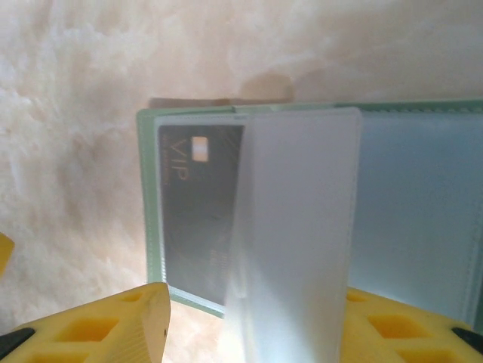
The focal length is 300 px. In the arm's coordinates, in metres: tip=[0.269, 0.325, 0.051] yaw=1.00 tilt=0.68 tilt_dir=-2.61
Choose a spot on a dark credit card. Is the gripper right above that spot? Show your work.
Dark credit card: at (198, 155)
Spot straight below the gripper: (298, 255)
Error right in the picture ~ -0.044 m
Error up in the picture ~ 0.041 m
Picture right, in the arm's axes = (cos(yaw), sin(yaw)) = (cos(1.00), sin(1.00)) = (0.540, 0.841)
Picture up, in the arm's axes = (-sin(yaw), cos(yaw)) = (-0.841, 0.540)
Move = error right * picture right + error up * picture up = -0.044 * (0.540, 0.841) + 0.041 * (-0.841, 0.540) = (-0.058, -0.015) m
Goal = tip + move = (0.269, 0.325) + (-0.058, -0.015) = (0.211, 0.310) m
Distance to move = sqrt((-0.058)**2 + (-0.015)**2) = 0.060 m
Lined up (within 0.02 m)? 0.060 >= 0.02, so no
